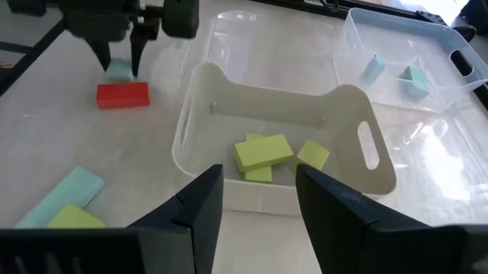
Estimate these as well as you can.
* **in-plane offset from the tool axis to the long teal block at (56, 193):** Left by 18.0 centimeters, down by 7.4 centimeters
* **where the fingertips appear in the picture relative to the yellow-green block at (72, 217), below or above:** Above
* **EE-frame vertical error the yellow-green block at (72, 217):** Down by 8.0 centimeters
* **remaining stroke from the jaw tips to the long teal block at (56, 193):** 9.4 centimeters
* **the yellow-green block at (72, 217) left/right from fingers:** Left by 15.1 centimeters
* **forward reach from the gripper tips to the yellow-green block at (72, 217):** 7.0 centimeters
